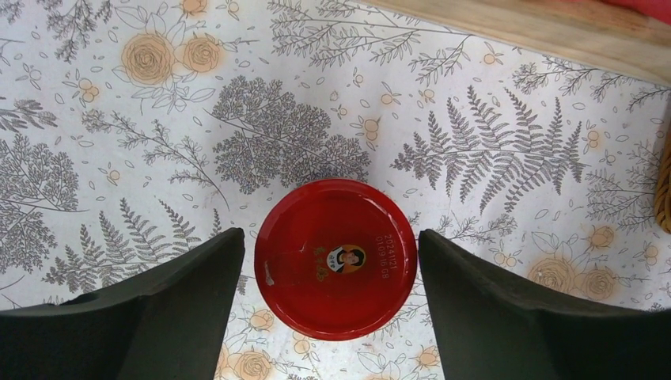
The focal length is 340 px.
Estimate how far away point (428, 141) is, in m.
0.268
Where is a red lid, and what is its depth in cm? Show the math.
Position in the image: (336, 256)
Edge pixels: (255, 259), (416, 259)
Size in the image = 416 - 255 = 161 px
Actual size ≈ 6.3 cm
Depth = focal length × actual size / size in the image = 340 × 6.3 / 161 = 13.3 cm
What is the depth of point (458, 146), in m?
0.269
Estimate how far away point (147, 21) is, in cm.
25.6
